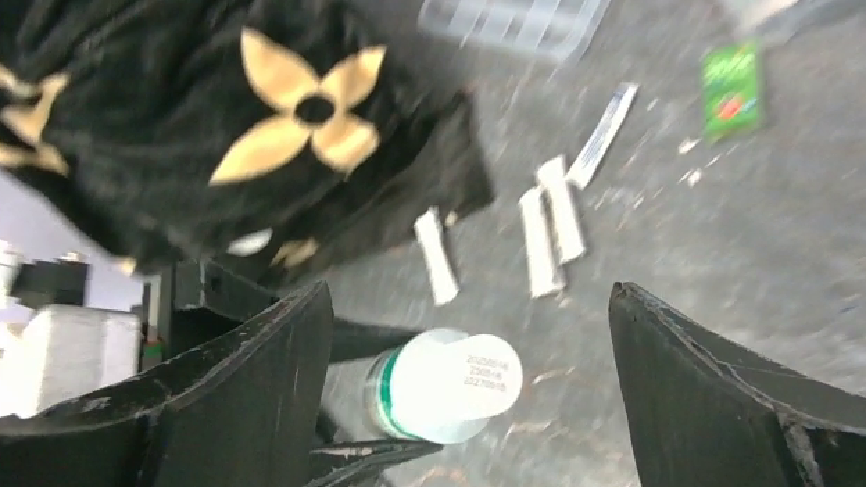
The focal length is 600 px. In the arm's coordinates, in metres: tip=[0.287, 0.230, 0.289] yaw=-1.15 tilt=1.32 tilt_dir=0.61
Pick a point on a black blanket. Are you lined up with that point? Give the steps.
Black blanket: pixel (178, 89)
Where the gripper would land if lowered vertically: (746, 388)
Gap right in the image ≈ -0.347 m
Gap up in the image ≈ 0.238 m
Image right, in the arm's axes = (cos(yaw), sin(yaw)) = (cos(-1.15), sin(-1.15)) = (0.408, -0.913)
Image up, in the arm's axes = (-sin(yaw), cos(yaw)) = (0.913, 0.408)
Move = gap right * image right + gap up * image up = -0.347 * (0.408, -0.913) + 0.238 * (0.913, 0.408) = (0.076, 0.414) m
Goal = tip + move = (0.287, 0.230) + (0.076, 0.414) = (0.363, 0.644) m
Length of the move = sqrt(0.076^2 + 0.414^2) = 0.421 m
Lined up (within 0.02 m)? 0.421 >= 0.02, so no
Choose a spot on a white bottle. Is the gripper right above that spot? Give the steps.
White bottle: pixel (443, 383)
Where the gripper would land if lowered vertically: (746, 388)
Gap right in the image ≈ -0.054 m
Gap up in the image ≈ -0.013 m
Image right, in the arm's axes = (cos(yaw), sin(yaw)) = (cos(-1.15), sin(-1.15)) = (0.408, -0.913)
Image up, in the arm's axes = (-sin(yaw), cos(yaw)) = (0.913, 0.408)
Move = gap right * image right + gap up * image up = -0.054 * (0.408, -0.913) + (-0.013) * (0.913, 0.408) = (-0.034, 0.044) m
Goal = tip + move = (0.287, 0.230) + (-0.034, 0.044) = (0.253, 0.274) m
Length of the move = sqrt((-0.034)^2 + 0.044^2) = 0.056 m
Lined up (within 0.02 m)? 0.056 >= 0.02, so no
